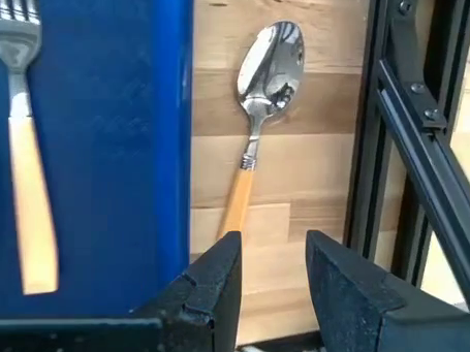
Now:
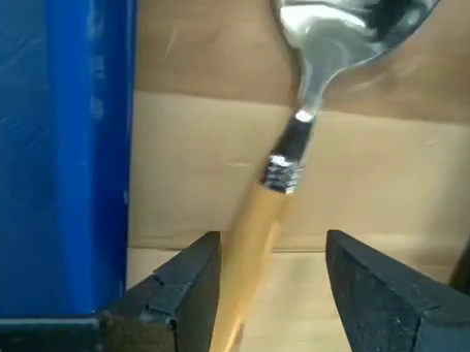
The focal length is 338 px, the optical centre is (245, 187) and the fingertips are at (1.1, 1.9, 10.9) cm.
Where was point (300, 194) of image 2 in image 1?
[258, 172]
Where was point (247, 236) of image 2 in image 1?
[236, 196]
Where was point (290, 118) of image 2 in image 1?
[248, 139]
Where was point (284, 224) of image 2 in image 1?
[252, 188]
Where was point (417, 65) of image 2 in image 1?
[298, 111]
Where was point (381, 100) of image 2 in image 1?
[286, 127]
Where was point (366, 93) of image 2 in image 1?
[278, 125]
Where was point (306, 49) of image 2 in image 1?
[251, 113]
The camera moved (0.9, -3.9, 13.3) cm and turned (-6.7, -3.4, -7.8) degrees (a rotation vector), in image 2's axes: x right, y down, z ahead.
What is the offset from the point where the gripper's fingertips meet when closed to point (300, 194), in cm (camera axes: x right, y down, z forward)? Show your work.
Same point in image 1: (258, 172)
Lens distortion: small
Without the rotation = (258, 172) rotated by (6.7, 3.4, 7.8) degrees = (283, 135)
Shift in y = 135 - 194 = -59 px
Pixels from centre = 135 - 187 = -52 px
Depth = (focal length * move down - pixels from centre * move ahead) / shift = (338 * (-3.9) - (-52) * 13.3) / (-59) = (-1318.2 - (-691.6)) / (-59) = -626.6 / (-59) = 10.6 cm
Right of the camera = (x - centre x) * depth / focal length = (300 - 245) * 10.6 / 338 = 1.7 cm
Down from the camera = (y - centre y) * depth / focal length = (194 - 187) * 10.6 / 338 = 0.2 cm
Offset = (right, down, depth) - fingertips = (1.7, 0.2, 10.6) - (1.1, 1.9, 10.9) = (0.6, -1.7, -0.3) cm
Is that point where the fingertips would close? maybe
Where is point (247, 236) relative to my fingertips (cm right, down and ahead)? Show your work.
Same point in image 1: (236, 196)
Lens distortion: small
Without the rotation = (236, 196) rotated by (6.7, 3.4, 7.8) degrees = (258, 157)
Shift in y = 157 - 236 = -79 px
Pixels from centre = 157 - 187 = -30 px
Depth = (focal length * move down - pixels from centre * move ahead) / shift = (338 * (-3.9) - (-30) * 13.3) / (-79) = (-1318.2 - (-399)) / (-79) = -919.2 / (-79) = 11.6 cm
Right of the camera = (x - centre x) * depth / focal length = (247 - 245) * 11.6 / 338 = 0.1 cm
Down from the camera = (y - centre y) * depth / focal length = (236 - 187) * 11.6 / 338 = 1.7 cm
Offset = (right, down, depth) - fingertips = (0.1, 1.7, 11.6) - (1.1, 1.9, 10.9) = (-1.0, -0.2, 0.7) cm
Is that point where the fingertips would close? maybe
